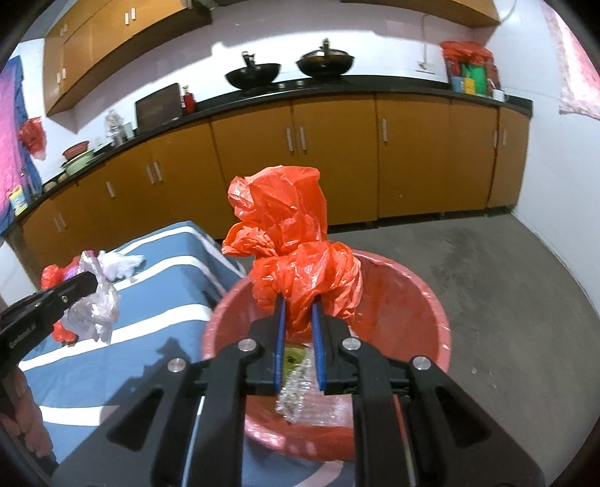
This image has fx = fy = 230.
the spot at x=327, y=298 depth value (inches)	5
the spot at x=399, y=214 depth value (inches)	46
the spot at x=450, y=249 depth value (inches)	39
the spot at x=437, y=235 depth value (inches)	44
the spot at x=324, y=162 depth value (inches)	40
